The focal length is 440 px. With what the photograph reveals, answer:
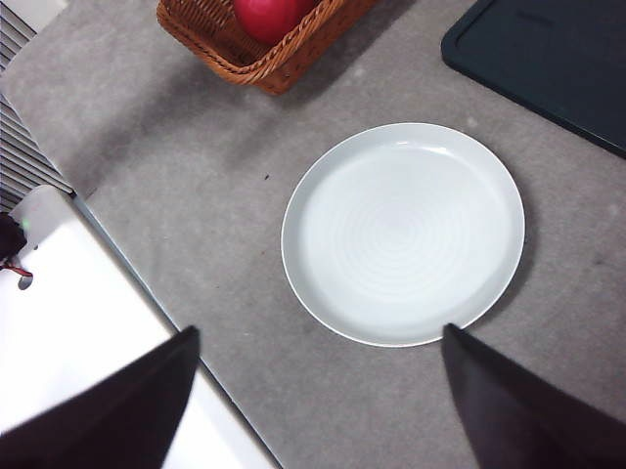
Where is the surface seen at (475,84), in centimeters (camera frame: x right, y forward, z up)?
(13.4, 38.3, 12.9)

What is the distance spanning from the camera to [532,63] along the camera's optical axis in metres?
0.367

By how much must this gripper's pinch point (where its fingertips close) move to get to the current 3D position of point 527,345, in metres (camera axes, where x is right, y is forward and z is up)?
(0.137, 0.173, -0.045)

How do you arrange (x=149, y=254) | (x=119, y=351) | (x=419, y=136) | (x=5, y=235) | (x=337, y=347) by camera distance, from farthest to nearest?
(x=5, y=235)
(x=149, y=254)
(x=119, y=351)
(x=419, y=136)
(x=337, y=347)

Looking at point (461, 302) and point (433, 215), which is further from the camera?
point (433, 215)

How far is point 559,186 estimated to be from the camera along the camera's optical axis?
1.076 feet

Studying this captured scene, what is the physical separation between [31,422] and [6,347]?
0.469m

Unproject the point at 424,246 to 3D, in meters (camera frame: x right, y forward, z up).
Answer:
(0.080, 0.341, -0.010)

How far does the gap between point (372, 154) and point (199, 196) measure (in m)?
0.177

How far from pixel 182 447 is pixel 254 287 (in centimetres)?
13.6

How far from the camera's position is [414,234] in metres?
0.347

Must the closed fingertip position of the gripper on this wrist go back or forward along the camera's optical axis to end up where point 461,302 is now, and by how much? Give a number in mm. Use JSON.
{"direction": "forward", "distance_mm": 192}

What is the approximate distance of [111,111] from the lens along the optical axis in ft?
1.744

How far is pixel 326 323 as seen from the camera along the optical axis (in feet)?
1.085

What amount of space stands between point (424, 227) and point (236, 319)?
17.4 cm

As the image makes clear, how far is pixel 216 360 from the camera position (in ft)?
1.200

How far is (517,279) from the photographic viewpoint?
31.4cm

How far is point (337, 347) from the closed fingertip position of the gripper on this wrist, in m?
0.222

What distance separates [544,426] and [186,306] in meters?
0.357

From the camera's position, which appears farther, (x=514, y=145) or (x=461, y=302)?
(x=514, y=145)

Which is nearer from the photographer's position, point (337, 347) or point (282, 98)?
point (337, 347)

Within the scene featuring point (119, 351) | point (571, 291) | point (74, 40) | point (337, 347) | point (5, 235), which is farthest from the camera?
point (74, 40)

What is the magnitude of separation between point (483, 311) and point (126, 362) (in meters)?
0.306

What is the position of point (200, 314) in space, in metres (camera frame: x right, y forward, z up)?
(-0.106, 0.387, -0.071)

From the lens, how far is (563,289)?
302mm

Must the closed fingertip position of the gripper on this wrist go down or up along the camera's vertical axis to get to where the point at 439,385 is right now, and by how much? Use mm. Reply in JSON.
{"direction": "down", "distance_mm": 75}

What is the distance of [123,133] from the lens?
50.9 cm
